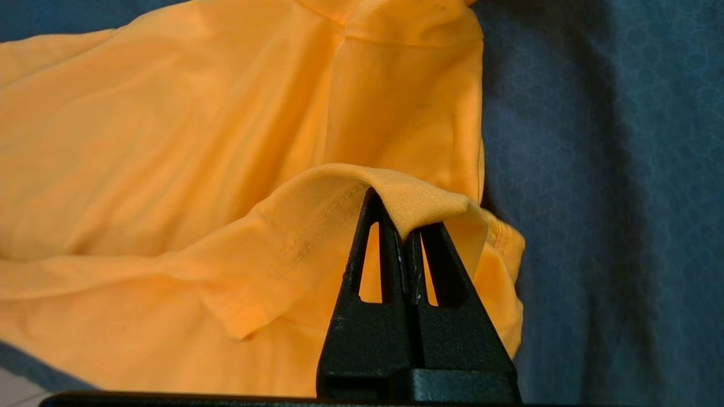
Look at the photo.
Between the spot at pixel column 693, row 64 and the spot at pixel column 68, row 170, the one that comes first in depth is the spot at pixel column 693, row 64.
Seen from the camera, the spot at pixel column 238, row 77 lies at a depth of 227 millimeters.
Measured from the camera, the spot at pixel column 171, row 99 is 253 millimeters away.
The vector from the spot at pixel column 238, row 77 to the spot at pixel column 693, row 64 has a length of 227 millimeters.
